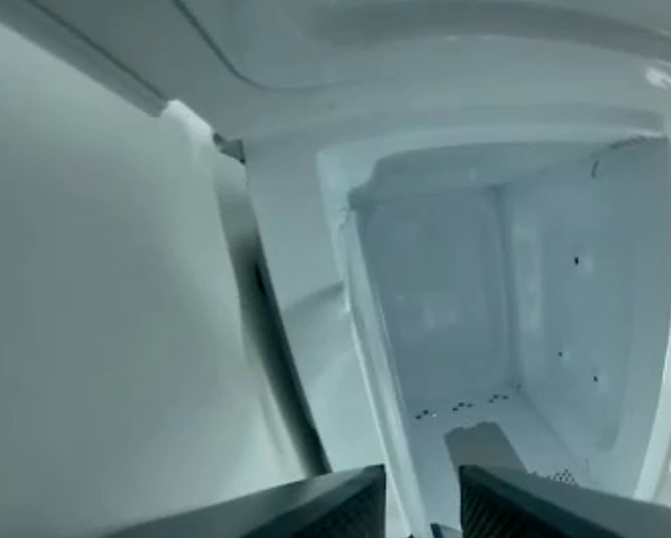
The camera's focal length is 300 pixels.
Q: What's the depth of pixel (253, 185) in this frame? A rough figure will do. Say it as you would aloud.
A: Thirteen centimetres
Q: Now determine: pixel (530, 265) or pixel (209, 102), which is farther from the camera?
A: Pixel (530, 265)
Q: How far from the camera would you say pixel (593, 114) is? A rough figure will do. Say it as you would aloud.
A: Ten centimetres
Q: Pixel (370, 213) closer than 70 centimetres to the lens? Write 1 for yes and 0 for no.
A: 1
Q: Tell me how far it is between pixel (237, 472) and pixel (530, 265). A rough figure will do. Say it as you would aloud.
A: Thirty-three centimetres
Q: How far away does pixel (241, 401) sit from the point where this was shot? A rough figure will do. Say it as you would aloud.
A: Thirteen centimetres
